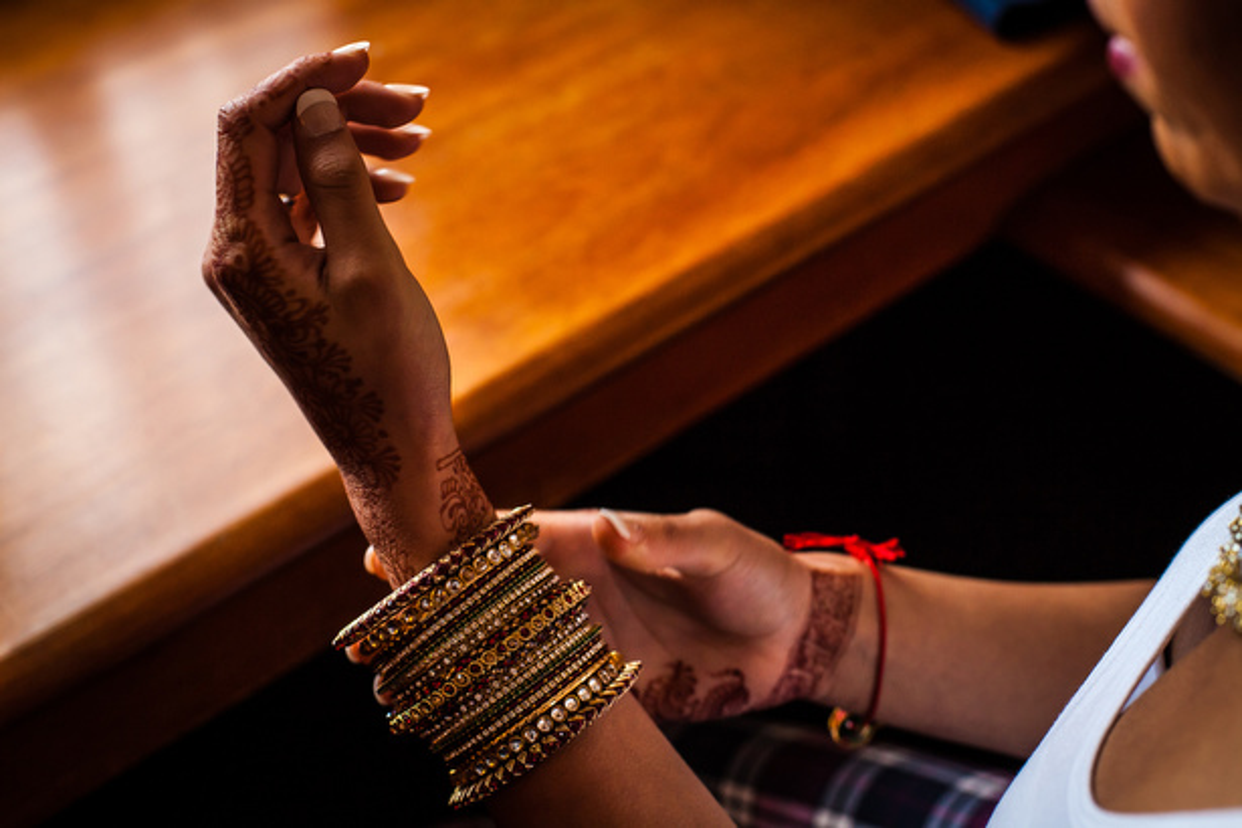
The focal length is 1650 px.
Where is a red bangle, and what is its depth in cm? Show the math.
Position in the image: (873, 560)
Endpoints: (853, 536), (861, 746)
Span in pixels = √((861 - 853)² + (746 - 536)²) = 210 px
Real span ≈ 6.0 cm
Depth = focal length · real span / span in pixels = 1650 · 6.0 / 210 = 47.1 cm
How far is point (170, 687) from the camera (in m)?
0.42
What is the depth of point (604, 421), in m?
0.48
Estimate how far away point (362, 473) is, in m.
0.38
